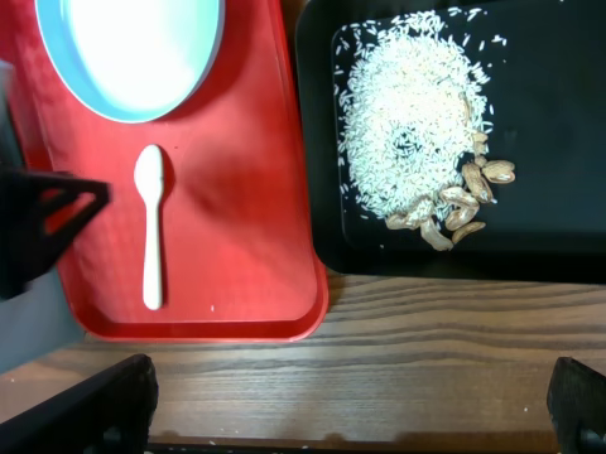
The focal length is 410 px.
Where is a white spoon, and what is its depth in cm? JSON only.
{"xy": [149, 178], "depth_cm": 36.6}
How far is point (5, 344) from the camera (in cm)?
38.1
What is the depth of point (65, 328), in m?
0.431
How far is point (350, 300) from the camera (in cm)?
34.0
